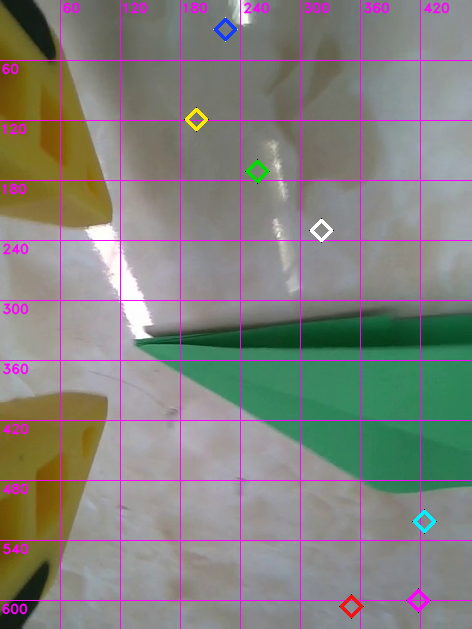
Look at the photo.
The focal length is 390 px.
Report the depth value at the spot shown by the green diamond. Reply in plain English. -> The camera is 11.7 cm from the spot shown by the green diamond.
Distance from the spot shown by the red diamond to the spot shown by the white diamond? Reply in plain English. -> That's roughly 24.1 cm.
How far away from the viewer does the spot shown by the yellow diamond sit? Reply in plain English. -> About 11.2 cm from the camera.
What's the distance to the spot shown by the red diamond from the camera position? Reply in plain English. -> I'd say 23.6 cm.
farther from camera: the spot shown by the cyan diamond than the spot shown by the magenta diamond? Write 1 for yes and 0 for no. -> 0
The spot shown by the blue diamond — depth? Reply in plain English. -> Depth: 10.1 cm.
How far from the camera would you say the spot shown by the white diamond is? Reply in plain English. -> That's 12.4 cm.
